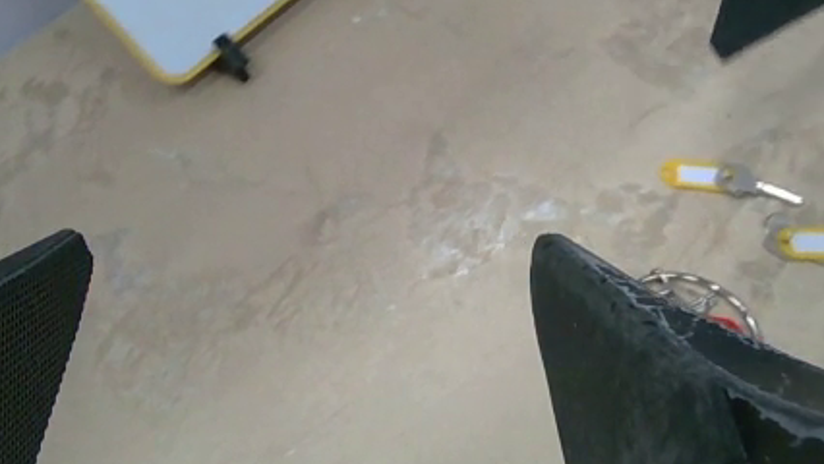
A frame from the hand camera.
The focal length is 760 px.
[request] To centre the silver key at pixel (734,178) in a zoomed-in view, which direction should the image itself be dragged, right or left?
[reply] Left.
[request] If the photo were rotated 360 degrees, which side would the yellow tag at pixel (691,176) end up on, right or left?
[reply] Right.
